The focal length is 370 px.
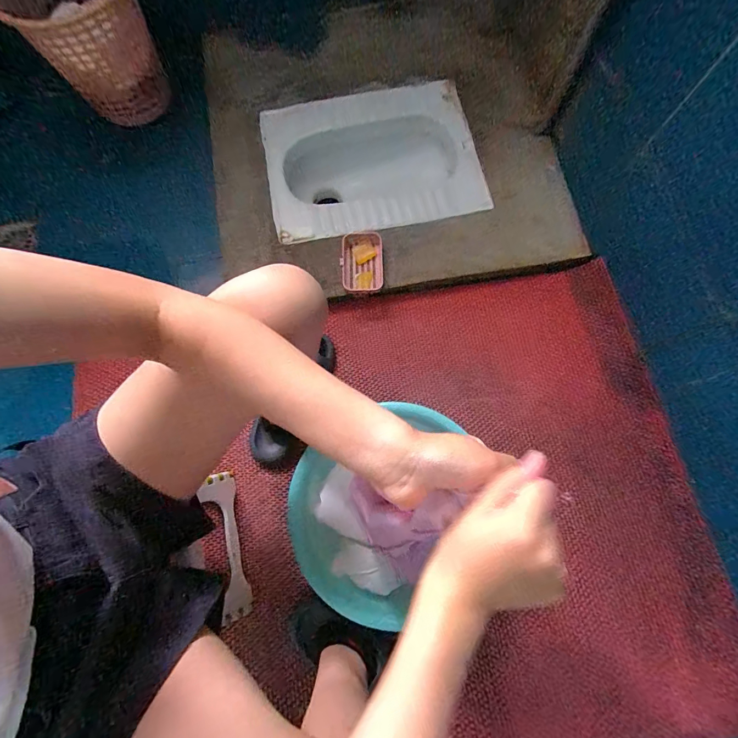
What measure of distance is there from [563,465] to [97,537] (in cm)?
79.2

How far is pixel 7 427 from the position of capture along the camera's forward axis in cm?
32.6

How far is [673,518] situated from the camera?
0.69 metres

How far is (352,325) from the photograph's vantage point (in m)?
0.79

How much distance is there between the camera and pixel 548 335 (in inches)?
30.95

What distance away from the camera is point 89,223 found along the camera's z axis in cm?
55.7

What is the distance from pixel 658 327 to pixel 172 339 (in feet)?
2.81

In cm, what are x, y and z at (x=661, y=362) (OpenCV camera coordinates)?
(56.9, -1.2, 71.7)

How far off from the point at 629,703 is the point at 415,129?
4.013 ft

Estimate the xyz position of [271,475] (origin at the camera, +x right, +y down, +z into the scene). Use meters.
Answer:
(-0.188, 0.205, 0.712)

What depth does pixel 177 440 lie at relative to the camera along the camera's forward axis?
0.39 m

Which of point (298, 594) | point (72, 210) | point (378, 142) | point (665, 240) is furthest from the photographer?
point (378, 142)

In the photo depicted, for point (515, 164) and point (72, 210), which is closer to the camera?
point (72, 210)

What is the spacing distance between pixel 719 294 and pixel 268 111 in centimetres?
103.7

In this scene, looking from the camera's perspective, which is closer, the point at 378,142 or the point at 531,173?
the point at 531,173

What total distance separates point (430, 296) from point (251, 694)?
694 millimetres

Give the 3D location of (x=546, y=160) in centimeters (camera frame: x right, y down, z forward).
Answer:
(36.9, -43.4, 76.6)

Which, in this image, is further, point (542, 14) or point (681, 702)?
point (542, 14)

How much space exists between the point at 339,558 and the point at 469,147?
2.970 ft

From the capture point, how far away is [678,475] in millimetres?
696

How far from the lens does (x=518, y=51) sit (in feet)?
2.61

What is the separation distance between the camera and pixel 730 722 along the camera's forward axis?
530 mm

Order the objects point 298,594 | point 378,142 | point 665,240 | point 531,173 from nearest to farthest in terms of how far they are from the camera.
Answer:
point 298,594
point 665,240
point 531,173
point 378,142
